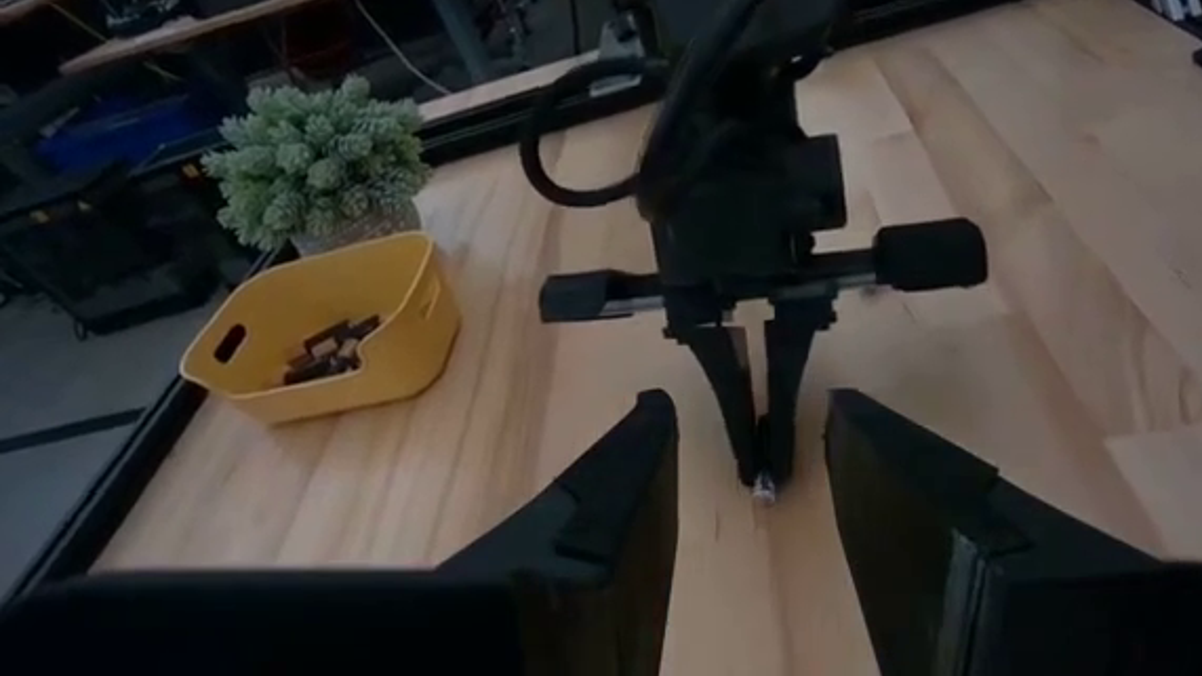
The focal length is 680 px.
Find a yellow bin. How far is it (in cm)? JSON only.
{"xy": [371, 279], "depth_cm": 45.9}
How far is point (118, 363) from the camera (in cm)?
232.1
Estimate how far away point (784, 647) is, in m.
0.247
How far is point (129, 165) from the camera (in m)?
2.251
